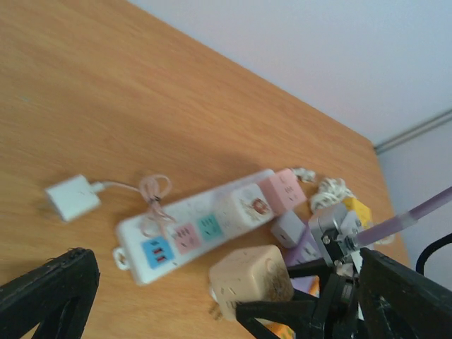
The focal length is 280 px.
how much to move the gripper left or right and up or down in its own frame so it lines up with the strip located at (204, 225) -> left: 32mm, down: 171mm
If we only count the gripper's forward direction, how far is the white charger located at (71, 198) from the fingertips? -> 190mm
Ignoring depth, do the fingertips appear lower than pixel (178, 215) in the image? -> yes
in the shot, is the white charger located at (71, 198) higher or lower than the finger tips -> higher
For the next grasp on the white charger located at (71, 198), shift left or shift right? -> left
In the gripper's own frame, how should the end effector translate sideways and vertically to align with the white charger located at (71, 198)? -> left: 175mm, down: 94mm
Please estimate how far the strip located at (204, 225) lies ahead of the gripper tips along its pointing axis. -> 242mm
